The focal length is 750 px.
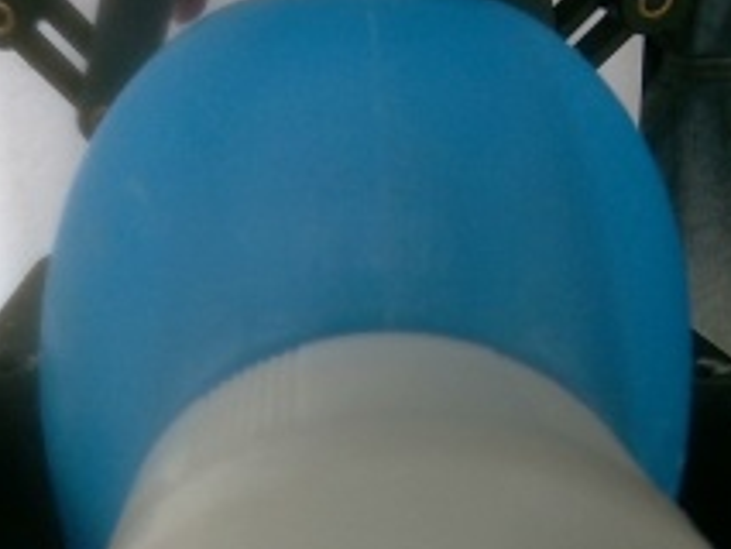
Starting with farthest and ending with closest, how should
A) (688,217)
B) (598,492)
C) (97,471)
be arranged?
(688,217), (97,471), (598,492)

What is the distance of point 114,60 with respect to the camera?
11.6 centimetres

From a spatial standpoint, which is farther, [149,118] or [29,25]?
[29,25]

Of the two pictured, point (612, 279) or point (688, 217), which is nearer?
point (612, 279)

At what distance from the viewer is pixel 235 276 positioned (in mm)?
78

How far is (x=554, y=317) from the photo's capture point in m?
0.08

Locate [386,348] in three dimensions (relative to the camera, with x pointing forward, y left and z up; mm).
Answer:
(72, -2, -7)

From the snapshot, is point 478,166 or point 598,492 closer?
point 598,492

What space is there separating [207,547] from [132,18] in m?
0.09

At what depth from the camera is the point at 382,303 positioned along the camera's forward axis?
77 mm

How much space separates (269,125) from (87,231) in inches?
0.96

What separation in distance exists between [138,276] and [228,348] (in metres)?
0.01

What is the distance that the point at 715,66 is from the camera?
38.4cm

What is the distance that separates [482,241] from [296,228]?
20mm

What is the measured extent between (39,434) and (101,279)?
23mm

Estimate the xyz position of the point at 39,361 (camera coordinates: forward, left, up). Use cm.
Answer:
(8.6, 4.0, -1.1)

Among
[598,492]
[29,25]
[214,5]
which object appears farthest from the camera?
[214,5]

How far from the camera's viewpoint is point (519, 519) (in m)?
0.06

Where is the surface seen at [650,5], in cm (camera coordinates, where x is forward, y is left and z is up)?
(12.0, -4.2, 4.1)

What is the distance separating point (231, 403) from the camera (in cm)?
6.7

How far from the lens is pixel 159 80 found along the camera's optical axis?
0.282 ft

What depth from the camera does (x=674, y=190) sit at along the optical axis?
402mm
